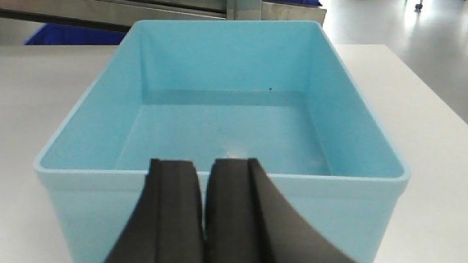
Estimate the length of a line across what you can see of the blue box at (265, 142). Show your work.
Physical size ≈ 24.1 cm
Endpoints: (45, 148), (388, 140)
Size in pixels = √((388 − 45)² + (148 − 140)²) = 343 px
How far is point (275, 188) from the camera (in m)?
0.098
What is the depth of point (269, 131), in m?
0.469
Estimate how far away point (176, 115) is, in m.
0.504
